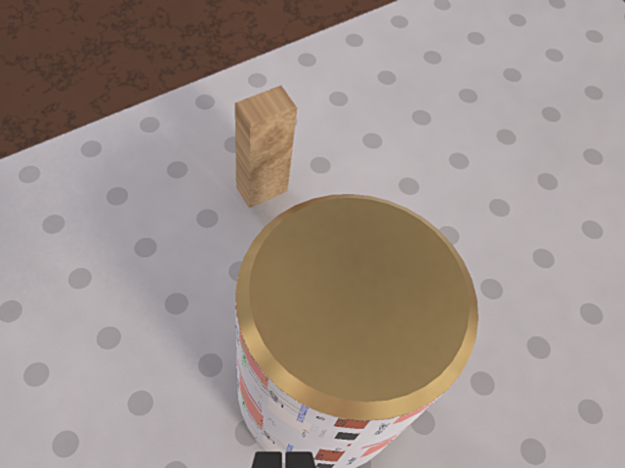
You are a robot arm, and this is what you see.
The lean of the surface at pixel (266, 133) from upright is 0°.
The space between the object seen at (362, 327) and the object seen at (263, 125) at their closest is 63mm.
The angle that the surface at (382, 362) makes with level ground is 0°.
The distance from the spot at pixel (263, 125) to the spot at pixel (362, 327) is 120mm.
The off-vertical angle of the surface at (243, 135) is 0°.
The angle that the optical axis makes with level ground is 61°.
